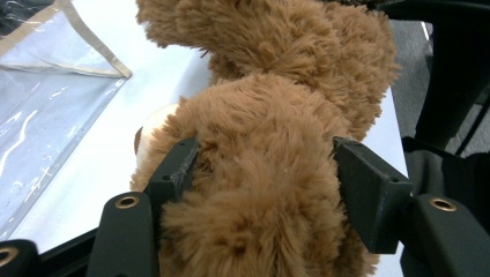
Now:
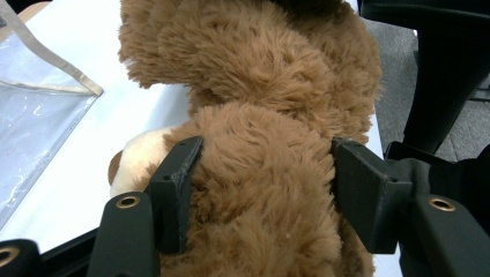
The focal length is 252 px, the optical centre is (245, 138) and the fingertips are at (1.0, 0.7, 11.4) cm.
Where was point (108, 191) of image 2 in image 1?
[134, 158]
